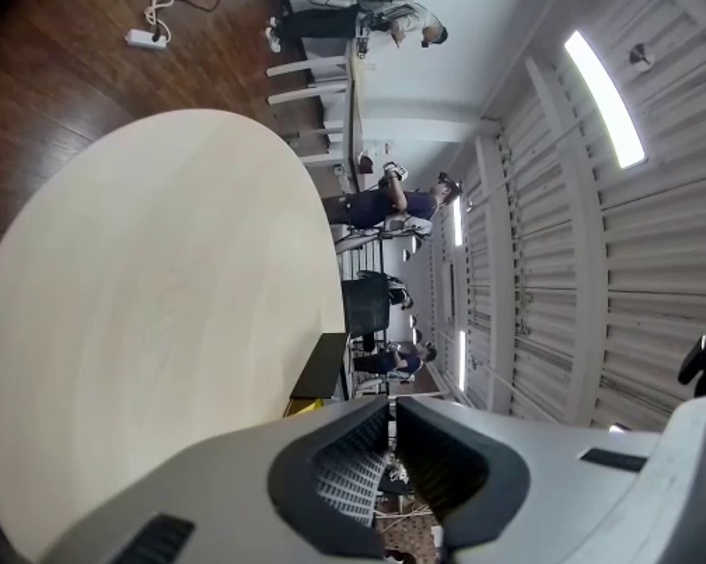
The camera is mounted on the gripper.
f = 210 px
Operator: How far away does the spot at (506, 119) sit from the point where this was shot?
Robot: Looks like 215.1 centimeters.
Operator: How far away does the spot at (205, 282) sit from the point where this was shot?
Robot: Looks like 20.5 centimeters.
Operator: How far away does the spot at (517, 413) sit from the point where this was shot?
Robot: Looks like 218.9 centimeters.
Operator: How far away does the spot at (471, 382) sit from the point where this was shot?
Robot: Looks like 326.2 centimeters.
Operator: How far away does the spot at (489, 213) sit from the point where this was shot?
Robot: Looks like 254.4 centimeters.
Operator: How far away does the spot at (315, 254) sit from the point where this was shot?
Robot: Looks like 59.8 centimeters.
